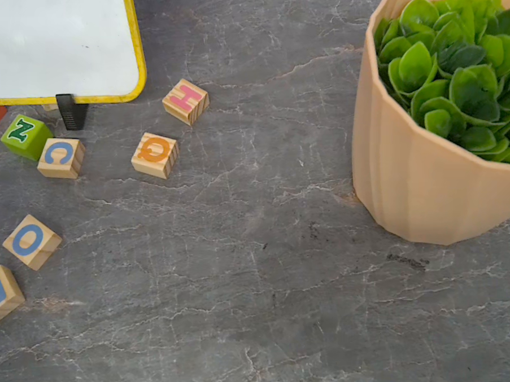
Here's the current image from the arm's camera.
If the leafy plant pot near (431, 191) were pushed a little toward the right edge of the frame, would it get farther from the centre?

yes

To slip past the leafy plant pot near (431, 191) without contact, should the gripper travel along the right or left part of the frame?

left

